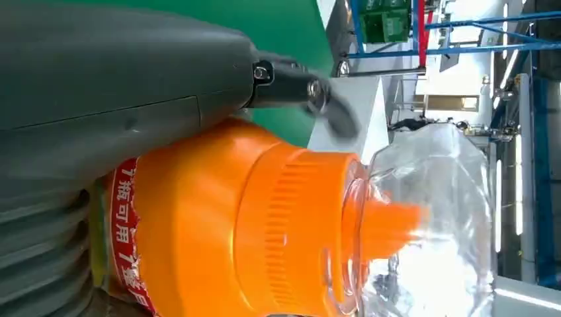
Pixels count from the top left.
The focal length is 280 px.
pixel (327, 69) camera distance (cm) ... 72.8
